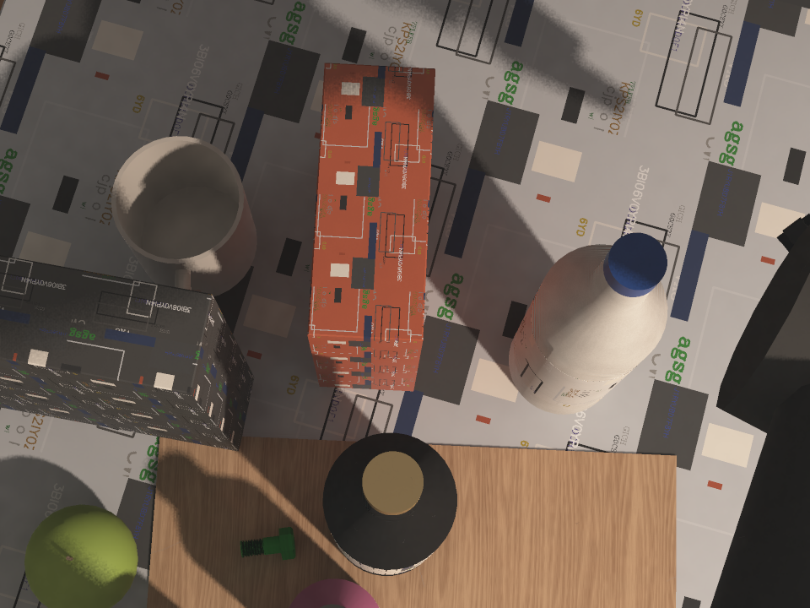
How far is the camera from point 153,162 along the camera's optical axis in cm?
97.3

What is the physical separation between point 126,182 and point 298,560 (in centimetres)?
28.0

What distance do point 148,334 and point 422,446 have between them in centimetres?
17.2

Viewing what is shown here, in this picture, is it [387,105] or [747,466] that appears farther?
[747,466]

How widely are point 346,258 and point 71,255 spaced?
284 mm

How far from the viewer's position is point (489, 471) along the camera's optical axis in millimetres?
1014

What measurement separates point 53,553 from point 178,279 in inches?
7.57

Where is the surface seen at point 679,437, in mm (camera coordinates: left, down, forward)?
(-192, 94, 1023)

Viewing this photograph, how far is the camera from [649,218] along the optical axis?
3.464ft

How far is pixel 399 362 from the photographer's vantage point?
35.85 inches

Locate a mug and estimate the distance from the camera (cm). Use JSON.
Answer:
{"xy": [185, 214], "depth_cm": 104.5}

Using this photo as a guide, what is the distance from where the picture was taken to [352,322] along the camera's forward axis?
2.741 ft

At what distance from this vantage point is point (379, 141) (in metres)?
0.858

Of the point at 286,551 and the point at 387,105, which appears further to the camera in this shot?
the point at 286,551

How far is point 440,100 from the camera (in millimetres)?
1071

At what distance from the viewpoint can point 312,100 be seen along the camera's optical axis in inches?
42.07

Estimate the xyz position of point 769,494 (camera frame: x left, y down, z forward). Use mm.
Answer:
(-131, 68, 525)

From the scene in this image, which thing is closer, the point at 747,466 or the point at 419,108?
the point at 419,108
